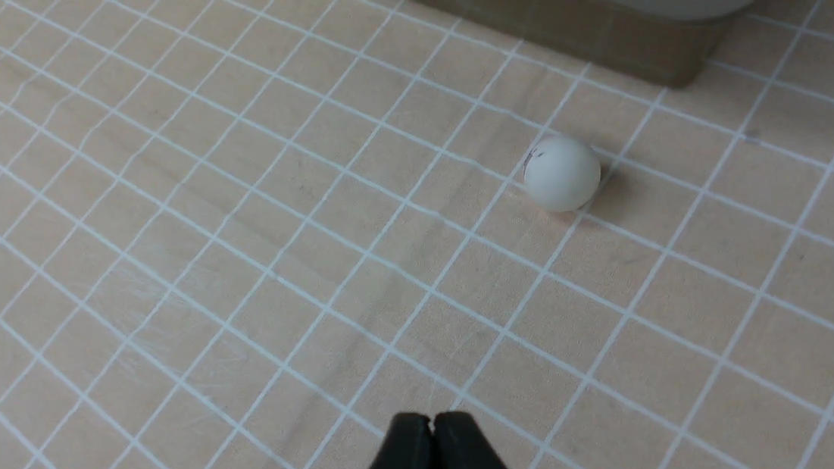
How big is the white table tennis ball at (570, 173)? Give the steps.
Real size ≈ 3.9 cm
Endpoints: (523, 173), (600, 173)
Size in the image = 600 - 523 = 77 px
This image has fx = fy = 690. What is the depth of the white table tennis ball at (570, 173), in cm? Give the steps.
Distance = focal length · real size / size in the image = 690 · 3.9 / 77 = 34.9 cm
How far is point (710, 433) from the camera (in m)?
0.312
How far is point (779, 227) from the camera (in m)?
0.345
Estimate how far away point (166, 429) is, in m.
0.386
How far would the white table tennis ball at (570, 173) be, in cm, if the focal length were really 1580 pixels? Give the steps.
Distance = focal length · real size / size in the image = 1580 · 3.9 / 77 = 80.0 cm
